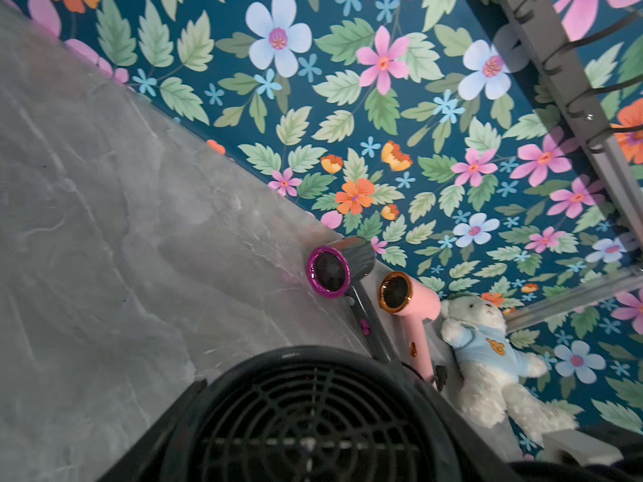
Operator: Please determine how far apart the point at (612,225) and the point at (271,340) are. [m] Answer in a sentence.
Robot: A straight line from the point at (612,225) to the point at (271,340) would be 0.698 metres long.
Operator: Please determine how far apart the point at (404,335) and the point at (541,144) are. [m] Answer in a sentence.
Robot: A straight line from the point at (404,335) to the point at (541,144) would be 0.384 metres long.
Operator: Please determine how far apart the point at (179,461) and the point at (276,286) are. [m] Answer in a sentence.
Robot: A straight line from the point at (179,461) to the point at (276,286) would be 0.321 metres long.
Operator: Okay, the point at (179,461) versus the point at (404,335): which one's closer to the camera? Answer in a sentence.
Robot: Looking at the point at (179,461) and the point at (404,335), the camera sits closer to the point at (179,461).
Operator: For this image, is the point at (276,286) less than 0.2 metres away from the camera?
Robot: no
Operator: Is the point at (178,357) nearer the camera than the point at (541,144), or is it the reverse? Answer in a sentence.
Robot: When the point at (178,357) and the point at (541,144) are compared by distance to the camera, the closer is the point at (178,357).
